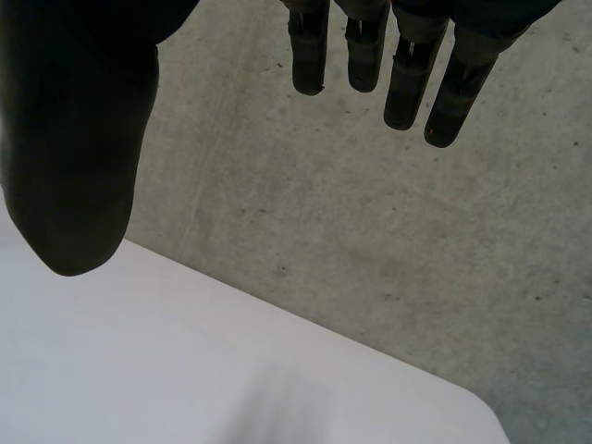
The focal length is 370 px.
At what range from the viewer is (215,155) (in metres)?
0.70

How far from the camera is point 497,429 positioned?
58.8cm

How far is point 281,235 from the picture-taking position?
2.287 feet

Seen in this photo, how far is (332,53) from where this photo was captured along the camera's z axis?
62.4cm

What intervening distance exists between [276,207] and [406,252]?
0.25 m

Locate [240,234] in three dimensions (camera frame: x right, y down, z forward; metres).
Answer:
(-0.103, 0.030, 0.713)

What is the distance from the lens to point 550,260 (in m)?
0.61

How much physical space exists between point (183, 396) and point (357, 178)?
0.44 metres

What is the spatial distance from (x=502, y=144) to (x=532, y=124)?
5.3 cm

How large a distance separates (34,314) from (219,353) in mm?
243

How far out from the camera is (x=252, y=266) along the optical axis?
72.0 cm

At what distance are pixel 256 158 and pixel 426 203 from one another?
31.7 centimetres

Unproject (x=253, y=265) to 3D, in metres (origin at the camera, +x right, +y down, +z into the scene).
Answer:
(-0.076, 0.092, 0.718)

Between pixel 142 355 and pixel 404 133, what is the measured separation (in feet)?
1.73

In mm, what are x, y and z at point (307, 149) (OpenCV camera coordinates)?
(27, -126, 660)

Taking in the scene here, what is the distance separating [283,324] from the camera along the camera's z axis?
0.67 meters

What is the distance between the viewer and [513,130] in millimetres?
591

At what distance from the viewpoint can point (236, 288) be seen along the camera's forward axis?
2.397 feet

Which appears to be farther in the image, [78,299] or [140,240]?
[140,240]

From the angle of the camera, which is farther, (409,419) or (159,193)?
(159,193)
